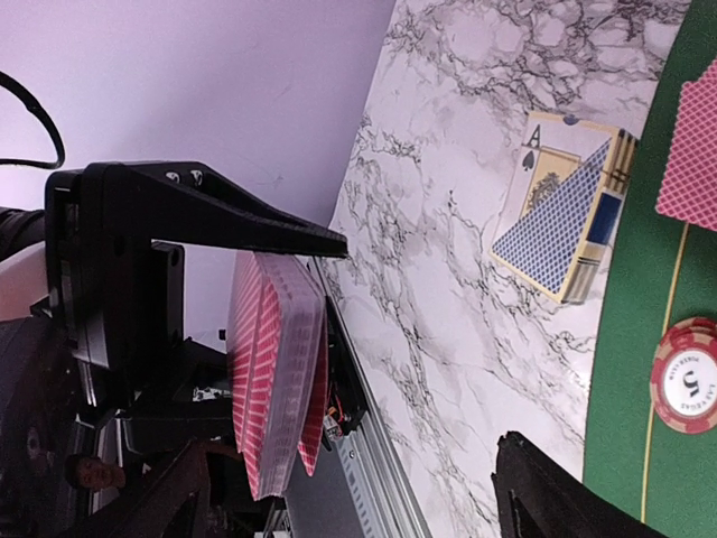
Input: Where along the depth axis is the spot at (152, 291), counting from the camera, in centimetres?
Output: Around 14.8 cm.
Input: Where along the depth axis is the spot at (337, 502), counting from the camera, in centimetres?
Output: Around 45.2 cm.
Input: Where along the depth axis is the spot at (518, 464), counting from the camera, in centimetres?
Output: Around 8.0 cm.
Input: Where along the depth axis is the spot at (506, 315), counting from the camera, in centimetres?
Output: Around 22.9 cm.
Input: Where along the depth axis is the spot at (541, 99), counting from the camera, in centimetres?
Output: Around 20.7 cm.
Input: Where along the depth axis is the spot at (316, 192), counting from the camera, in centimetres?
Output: Around 59.0 cm.
